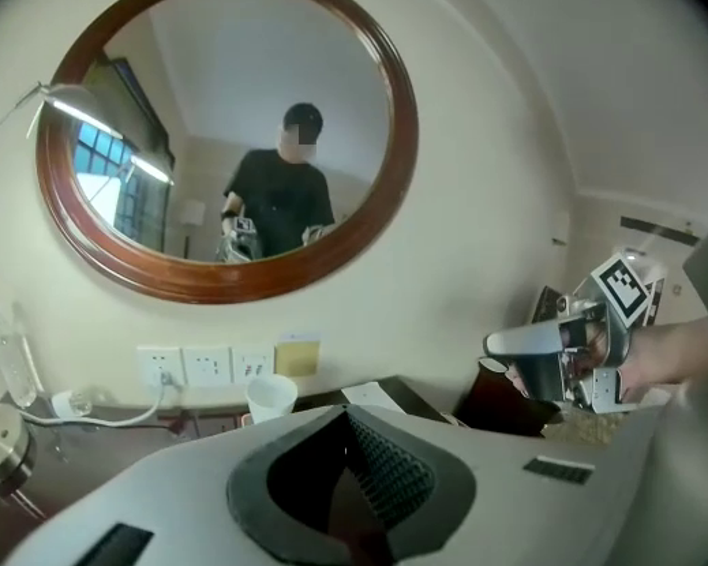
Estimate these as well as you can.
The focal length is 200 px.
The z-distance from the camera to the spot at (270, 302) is 39 centimeters.
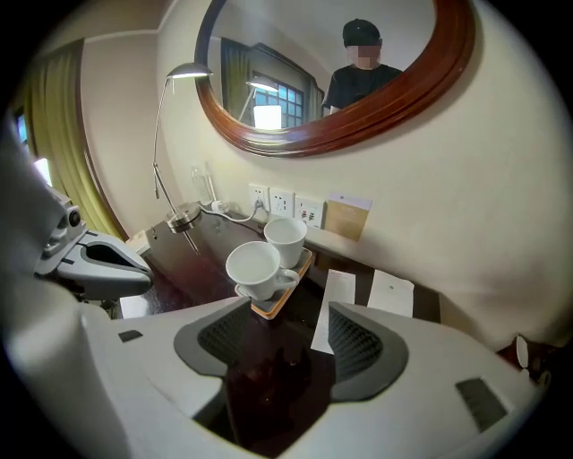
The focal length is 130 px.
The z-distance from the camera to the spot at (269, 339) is 21 centimeters.
